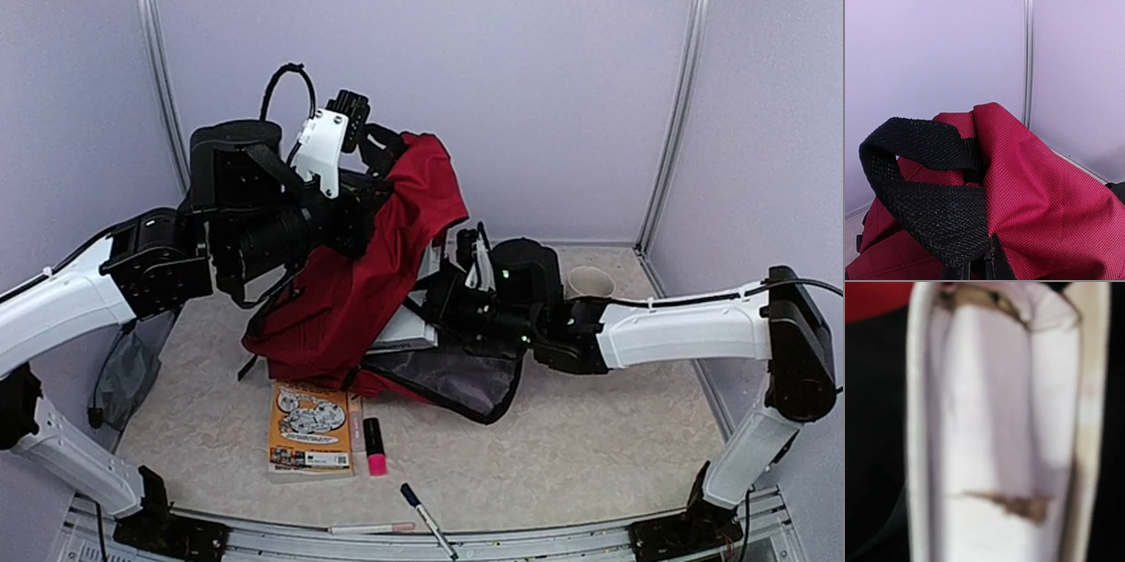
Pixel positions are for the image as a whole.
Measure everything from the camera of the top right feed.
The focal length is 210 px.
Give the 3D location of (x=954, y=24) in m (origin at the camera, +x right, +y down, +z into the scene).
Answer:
(-0.089, -0.349, 0.553)

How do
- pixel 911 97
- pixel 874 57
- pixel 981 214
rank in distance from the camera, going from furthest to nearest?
pixel 911 97, pixel 874 57, pixel 981 214

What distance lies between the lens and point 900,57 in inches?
19.60

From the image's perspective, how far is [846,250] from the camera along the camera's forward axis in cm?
44.5

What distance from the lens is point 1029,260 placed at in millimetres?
92

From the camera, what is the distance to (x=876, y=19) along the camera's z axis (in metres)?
0.41

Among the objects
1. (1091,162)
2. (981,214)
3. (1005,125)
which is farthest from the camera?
(1091,162)

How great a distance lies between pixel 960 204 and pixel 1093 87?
0.72 m

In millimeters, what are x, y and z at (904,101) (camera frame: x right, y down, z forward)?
(-234, -114, 562)

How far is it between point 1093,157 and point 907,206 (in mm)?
840

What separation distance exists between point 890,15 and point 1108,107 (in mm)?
729

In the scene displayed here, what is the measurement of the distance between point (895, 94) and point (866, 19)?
0.23m

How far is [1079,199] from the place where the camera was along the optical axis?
0.09 metres

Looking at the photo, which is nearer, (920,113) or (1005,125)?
(1005,125)

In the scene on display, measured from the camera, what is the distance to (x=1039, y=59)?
2.578 ft

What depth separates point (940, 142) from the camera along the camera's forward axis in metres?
0.08

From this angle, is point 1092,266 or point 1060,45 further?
point 1060,45

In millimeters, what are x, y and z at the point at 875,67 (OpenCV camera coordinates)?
(-284, -192, 464)

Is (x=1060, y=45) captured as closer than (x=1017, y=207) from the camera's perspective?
No

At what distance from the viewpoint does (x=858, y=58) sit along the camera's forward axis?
1.388 feet

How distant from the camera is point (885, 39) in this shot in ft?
1.47

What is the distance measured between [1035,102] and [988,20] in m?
0.43

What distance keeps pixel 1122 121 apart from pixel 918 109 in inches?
26.58
